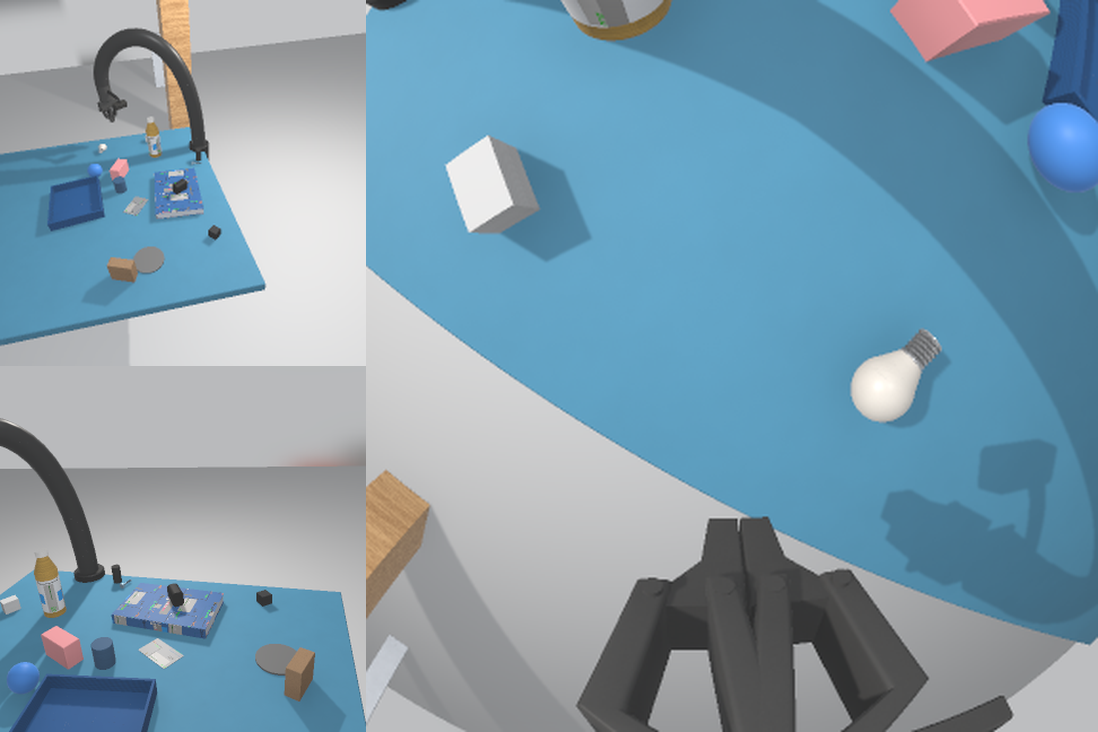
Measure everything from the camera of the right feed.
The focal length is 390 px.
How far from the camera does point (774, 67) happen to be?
0.157 metres

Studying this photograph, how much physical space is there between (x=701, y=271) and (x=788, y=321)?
51 millimetres

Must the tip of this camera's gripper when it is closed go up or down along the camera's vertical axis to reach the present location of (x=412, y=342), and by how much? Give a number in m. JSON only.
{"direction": "up", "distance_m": 0.112}

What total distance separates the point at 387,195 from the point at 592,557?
1.093m

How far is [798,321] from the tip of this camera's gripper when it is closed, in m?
0.125

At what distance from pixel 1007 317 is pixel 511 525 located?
1.212m

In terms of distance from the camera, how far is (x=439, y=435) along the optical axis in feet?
2.777

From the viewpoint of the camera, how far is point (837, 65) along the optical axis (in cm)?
15.8

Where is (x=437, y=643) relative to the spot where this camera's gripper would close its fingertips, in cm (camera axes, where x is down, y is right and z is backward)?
(134.9, -143.7, -107.3)

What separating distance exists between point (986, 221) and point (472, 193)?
27.6 cm

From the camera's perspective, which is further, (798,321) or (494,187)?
(798,321)

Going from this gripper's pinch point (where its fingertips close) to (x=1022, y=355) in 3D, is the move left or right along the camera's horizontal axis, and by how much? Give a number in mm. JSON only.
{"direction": "right", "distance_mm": 199}

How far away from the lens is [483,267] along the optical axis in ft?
0.576

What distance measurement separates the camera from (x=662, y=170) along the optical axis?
17.0cm

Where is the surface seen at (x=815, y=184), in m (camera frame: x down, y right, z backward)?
(-0.091, 0.043, -0.178)

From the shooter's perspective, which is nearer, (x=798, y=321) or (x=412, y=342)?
(x=798, y=321)

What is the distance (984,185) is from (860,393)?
5.87 inches

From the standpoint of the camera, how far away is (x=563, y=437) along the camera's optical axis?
871 millimetres

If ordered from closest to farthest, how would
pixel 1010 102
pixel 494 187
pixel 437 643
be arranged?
1. pixel 494 187
2. pixel 1010 102
3. pixel 437 643

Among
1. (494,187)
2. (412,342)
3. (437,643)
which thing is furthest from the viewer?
(437,643)

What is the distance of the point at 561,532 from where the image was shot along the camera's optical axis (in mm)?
960

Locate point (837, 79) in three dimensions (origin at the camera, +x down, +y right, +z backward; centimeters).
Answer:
(-15.0, 5.8, -16.0)

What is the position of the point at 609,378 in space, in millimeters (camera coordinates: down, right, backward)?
(7, -65, -200)

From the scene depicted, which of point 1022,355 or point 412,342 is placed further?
point 412,342

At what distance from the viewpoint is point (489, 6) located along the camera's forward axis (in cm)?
12.5

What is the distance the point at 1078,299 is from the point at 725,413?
274mm

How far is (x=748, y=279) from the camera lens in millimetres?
190
